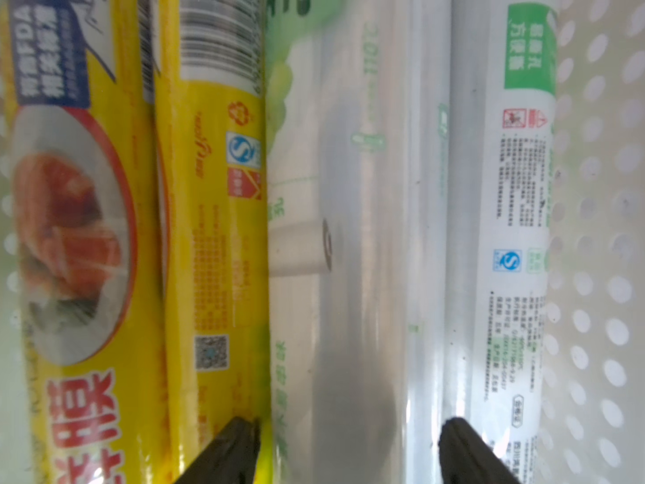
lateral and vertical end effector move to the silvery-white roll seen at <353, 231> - Right by 0.0 in / up by 2.3 in.
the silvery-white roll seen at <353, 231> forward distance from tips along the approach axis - 0.7 in.
